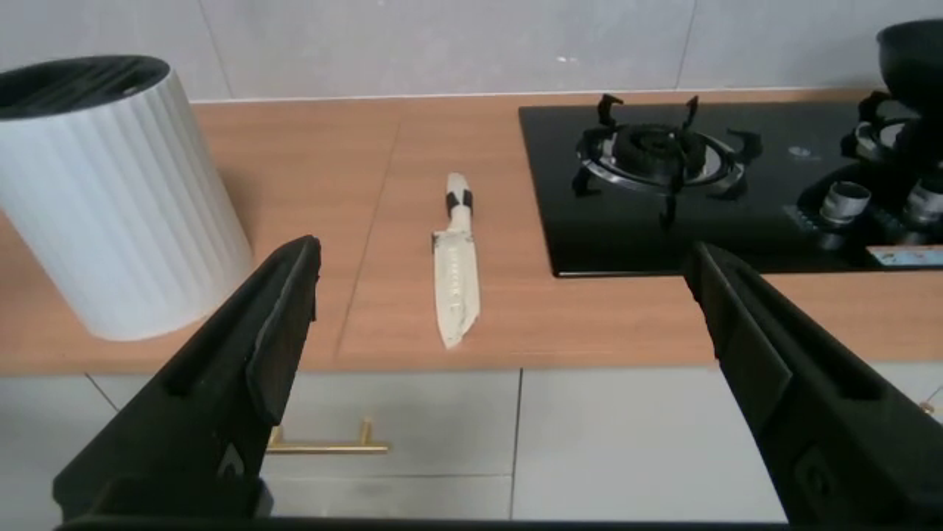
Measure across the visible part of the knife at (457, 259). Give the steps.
Real size ≈ 4.3 cm
Endpoints: (434, 262), (477, 258)
Size in pixels = √((477 − 434)² + (262 − 258)²) = 43 px
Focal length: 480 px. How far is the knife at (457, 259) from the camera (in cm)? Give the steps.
Distance from the camera = focal length × real size ÷ size in pixels = 480 × 4.3 ÷ 43 = 48.0 cm
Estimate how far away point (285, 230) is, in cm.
55.0
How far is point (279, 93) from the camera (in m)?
0.856
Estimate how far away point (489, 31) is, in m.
0.796
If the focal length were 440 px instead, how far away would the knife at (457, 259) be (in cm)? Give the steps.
Distance from the camera = focal length × real size ÷ size in pixels = 440 × 4.3 ÷ 43 = 44.0 cm
